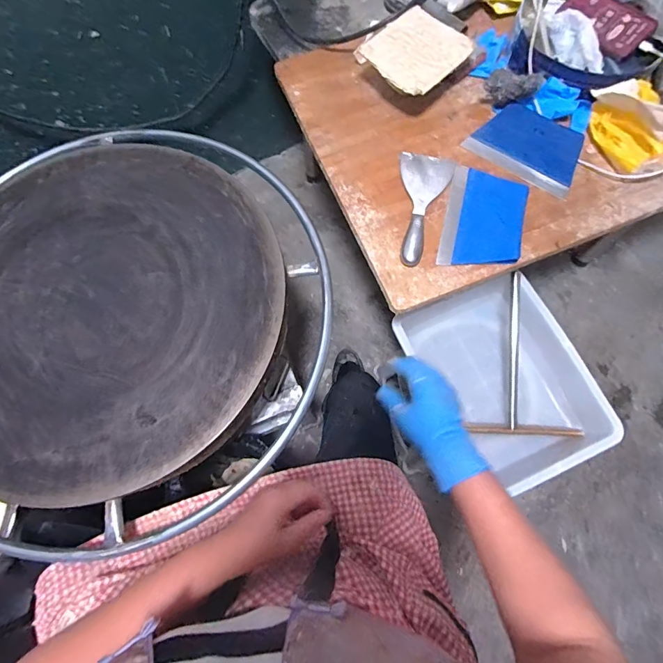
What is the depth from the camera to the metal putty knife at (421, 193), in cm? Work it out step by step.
Edges: (431, 156), (404, 265)
Real span parallel to the image plane ≈ 18.5 cm
Span in the image = sqrt((431 - 404)^2 + (265 - 156)^2) = 112 px
Focal length ≈ 400 px
Depth = focal length * real span / span in the image = 400 * 18.5 / 112 = 66.1 cm
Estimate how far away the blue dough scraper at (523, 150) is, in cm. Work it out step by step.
Edges: (466, 138), (570, 188)
Real span parallel to the image plane ≈ 20.0 cm
Span in the image = sqrt((570 - 466)^2 + (188 - 138)^2) = 115 px
Depth = focal length * real span / span in the image = 400 * 20.0 / 115 = 69.6 cm
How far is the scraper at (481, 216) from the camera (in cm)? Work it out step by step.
Edges: (464, 166), (464, 265)
Real span parallel to the image plane ≈ 16.2 cm
Span in the image = 265 - 166 = 99 px
Depth = focal length * real span / span in the image = 400 * 16.2 / 99 = 65.5 cm
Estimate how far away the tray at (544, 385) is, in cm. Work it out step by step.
Edges: (453, 295), (569, 469)
Real span parallel to the image plane ≈ 39.2 cm
Span in the image = sqrt((569 - 453)^2 + (469 - 295)^2) = 209 px
Depth = focal length * real span / span in the image = 400 * 39.2 / 209 = 75.0 cm
